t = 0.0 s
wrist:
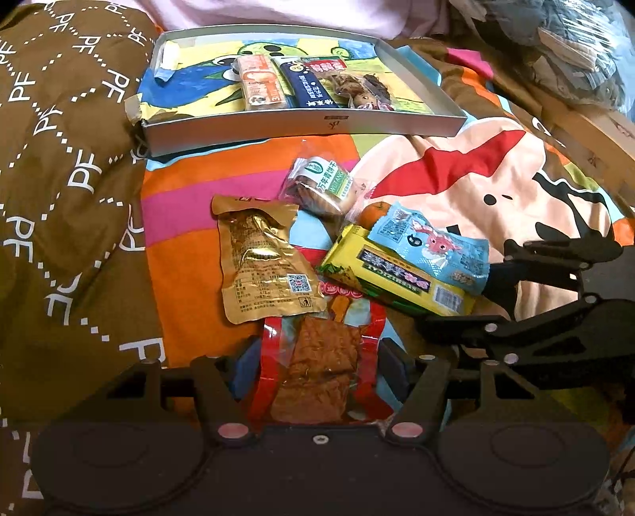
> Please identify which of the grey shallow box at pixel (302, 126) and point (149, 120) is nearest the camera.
Point (149, 120).
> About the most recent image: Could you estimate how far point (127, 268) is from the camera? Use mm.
Approx. 155 millimetres.
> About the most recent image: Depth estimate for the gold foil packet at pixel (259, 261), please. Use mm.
Approx. 184 millimetres.
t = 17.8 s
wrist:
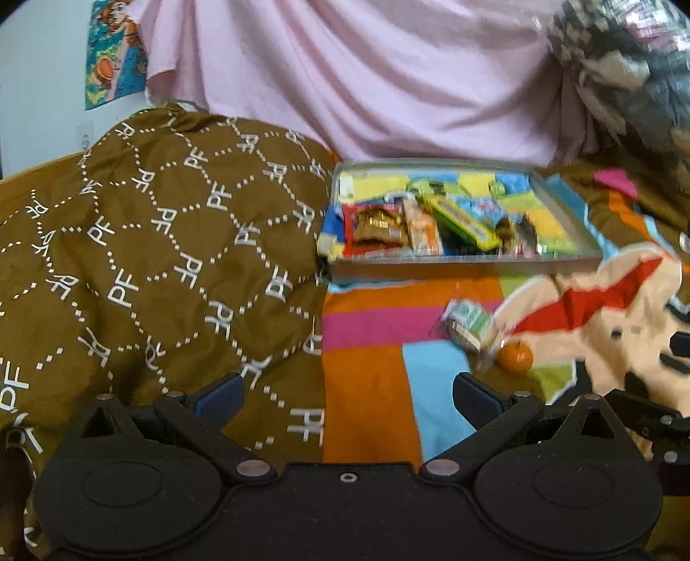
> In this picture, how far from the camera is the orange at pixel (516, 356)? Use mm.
Approx. 265 millimetres.
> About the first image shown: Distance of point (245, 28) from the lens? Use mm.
Approx. 314 millimetres.
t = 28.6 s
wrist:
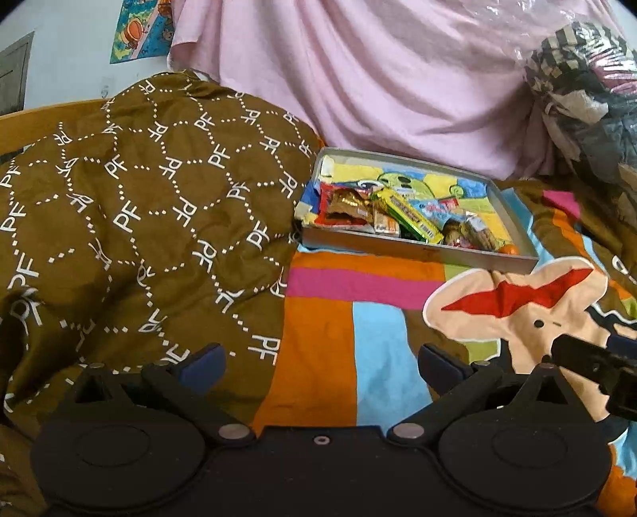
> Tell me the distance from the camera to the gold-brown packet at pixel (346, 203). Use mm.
Approx. 408 millimetres.
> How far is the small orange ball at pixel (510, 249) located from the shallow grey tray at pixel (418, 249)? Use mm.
Approx. 147 millimetres.
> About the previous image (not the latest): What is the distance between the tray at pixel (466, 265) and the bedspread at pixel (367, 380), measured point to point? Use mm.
Approx. 164 millimetres.
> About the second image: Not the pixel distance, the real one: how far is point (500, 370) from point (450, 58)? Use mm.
Approx. 580 millimetres.
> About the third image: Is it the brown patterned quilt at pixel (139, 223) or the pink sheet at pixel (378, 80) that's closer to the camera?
The brown patterned quilt.
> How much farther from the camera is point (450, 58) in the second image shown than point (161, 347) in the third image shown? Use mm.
289 millimetres.
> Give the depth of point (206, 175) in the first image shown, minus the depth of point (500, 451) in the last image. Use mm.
168 millimetres.
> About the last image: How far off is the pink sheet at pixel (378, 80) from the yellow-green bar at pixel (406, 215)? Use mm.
Approx. 371 millimetres.
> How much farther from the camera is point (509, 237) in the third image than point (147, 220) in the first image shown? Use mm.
250 millimetres.
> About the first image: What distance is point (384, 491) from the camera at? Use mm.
Approx. 42 millimetres.
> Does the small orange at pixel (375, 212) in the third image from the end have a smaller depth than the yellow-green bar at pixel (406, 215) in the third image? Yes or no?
Yes.
